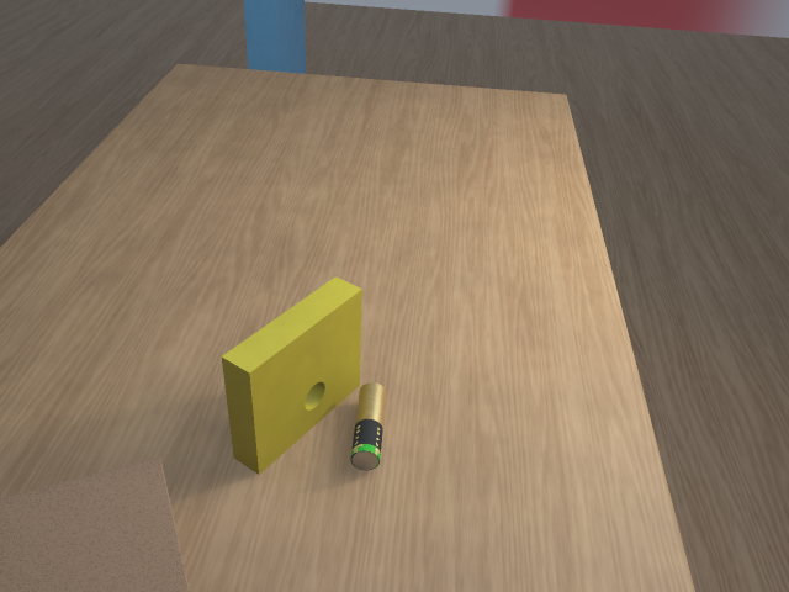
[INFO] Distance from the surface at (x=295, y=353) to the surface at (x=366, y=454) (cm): 8.9
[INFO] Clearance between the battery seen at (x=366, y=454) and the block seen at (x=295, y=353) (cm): 1.0
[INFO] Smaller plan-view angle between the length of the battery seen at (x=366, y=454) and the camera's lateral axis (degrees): 87
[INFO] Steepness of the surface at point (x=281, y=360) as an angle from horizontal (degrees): 90
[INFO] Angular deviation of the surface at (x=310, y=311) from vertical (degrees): 90
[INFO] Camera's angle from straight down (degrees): 53
